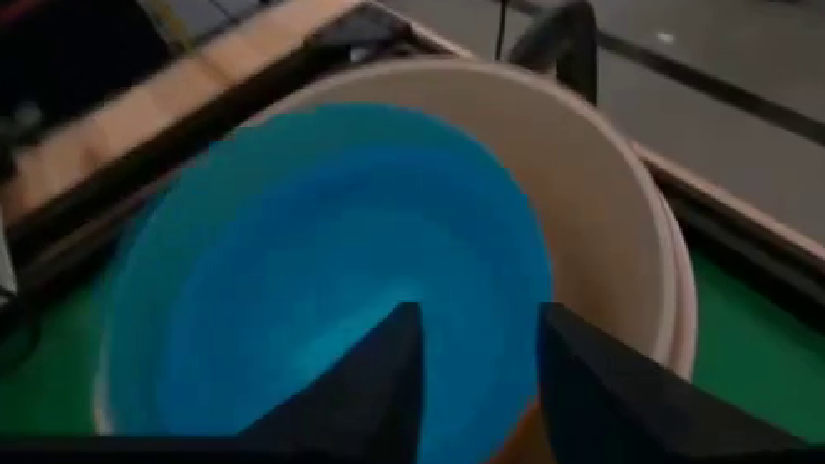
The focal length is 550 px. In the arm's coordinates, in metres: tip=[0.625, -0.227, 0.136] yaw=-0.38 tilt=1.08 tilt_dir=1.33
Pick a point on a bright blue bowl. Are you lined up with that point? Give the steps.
Bright blue bowl: pixel (347, 213)
Going straight down, the gripper lands at: (504, 396)
Offset right in the image ≈ -0.047 m
Offset up in the image ≈ 0.066 m
Image right, in the arm's axes = (cos(yaw), sin(yaw)) = (cos(-0.38), sin(-0.38)) = (0.929, -0.371)
Image up, in the arm's axes = (-sin(yaw), cos(yaw)) = (0.371, 0.929)
Move = offset right × image right + offset up × image up = -0.047 × (0.929, -0.371) + 0.066 × (0.371, 0.929) = (-0.019, 0.079) m
Target = tip + move = (0.625, -0.227) + (-0.019, 0.079) = (0.606, -0.148) m
Distance to move = √((-0.019)² + 0.079²) = 0.081 m
Lined up (within 0.02 m)? 0.081 ≥ 0.02, so no
